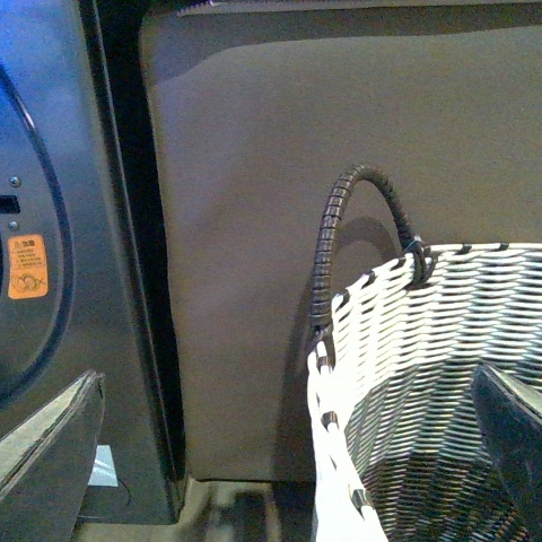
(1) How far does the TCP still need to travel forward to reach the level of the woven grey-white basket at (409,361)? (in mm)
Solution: 232
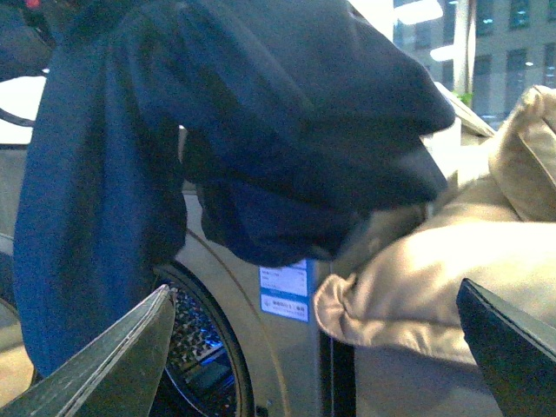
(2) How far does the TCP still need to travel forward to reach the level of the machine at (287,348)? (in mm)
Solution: 190
